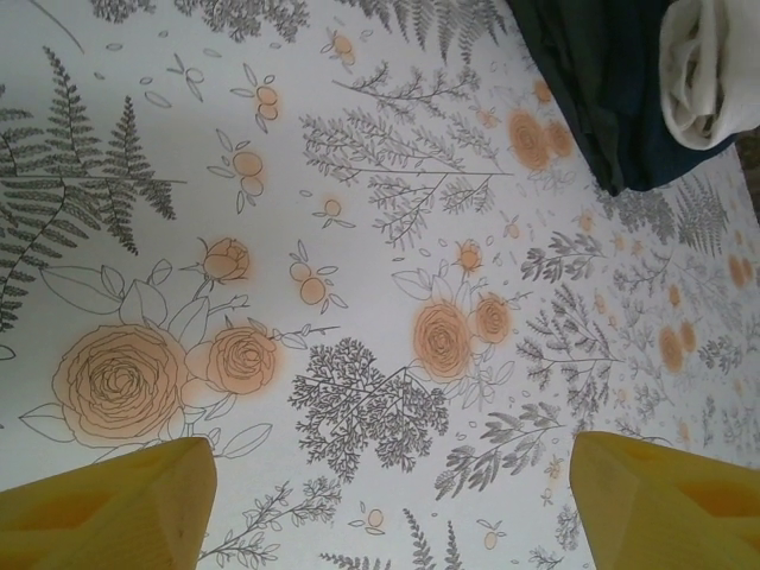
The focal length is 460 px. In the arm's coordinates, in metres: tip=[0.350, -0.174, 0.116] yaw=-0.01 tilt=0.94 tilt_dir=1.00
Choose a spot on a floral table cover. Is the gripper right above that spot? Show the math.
Floral table cover: pixel (312, 236)
Going straight down, the gripper lands at: (235, 444)
Error right in the picture ≈ 0.027 m
Error up in the picture ≈ 0.088 m
Picture right, in the arm's axes = (cos(yaw), sin(yaw)) = (cos(-0.01), sin(-0.01)) = (1.000, -0.010)
Picture up, in the arm's axes = (-sin(yaw), cos(yaw)) = (0.010, 1.000)
Move = error right * picture right + error up * picture up = 0.027 * (1.000, -0.010) + 0.088 * (0.010, 1.000) = (0.028, 0.088) m
New position = tip + move = (0.350, -0.174) + (0.028, 0.088) = (0.378, -0.086) m
Length of the move = sqrt(0.028^2 + 0.088^2) = 0.092 m
Lined up (within 0.02 m)? 0.092 >= 0.02, so no
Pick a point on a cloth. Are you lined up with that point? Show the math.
Cloth: pixel (708, 36)
Going straight down, the gripper lands at: (235, 444)
Error right in the picture ≈ 0.254 m
Error up in the picture ≈ 0.246 m
Picture right, in the arm's axes = (cos(yaw), sin(yaw)) = (cos(-0.01), sin(-0.01)) = (1.000, -0.010)
Picture up, in the arm's axes = (-sin(yaw), cos(yaw)) = (0.010, 1.000)
Move = error right * picture right + error up * picture up = 0.254 * (1.000, -0.010) + 0.246 * (0.010, 1.000) = (0.256, 0.243) m
New position = tip + move = (0.350, -0.174) + (0.256, 0.243) = (0.606, 0.069) m
Length of the move = sqrt(0.256^2 + 0.243^2) = 0.353 m
Lined up (within 0.02 m)? 0.353 >= 0.02, so no
